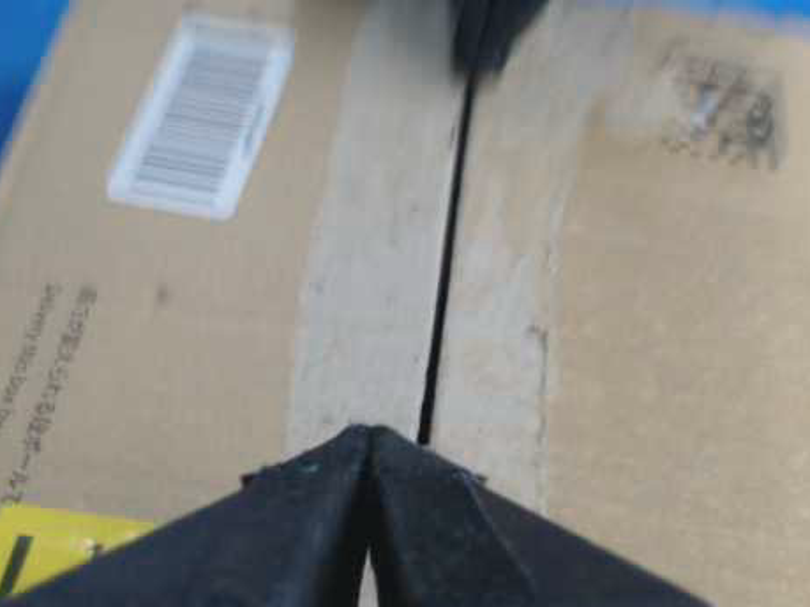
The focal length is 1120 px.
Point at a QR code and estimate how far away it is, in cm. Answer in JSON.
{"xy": [729, 101], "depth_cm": 32.8}
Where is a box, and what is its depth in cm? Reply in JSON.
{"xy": [675, 369], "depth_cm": 26.7}
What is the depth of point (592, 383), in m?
0.262
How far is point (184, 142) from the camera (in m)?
0.298
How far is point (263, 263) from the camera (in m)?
0.274
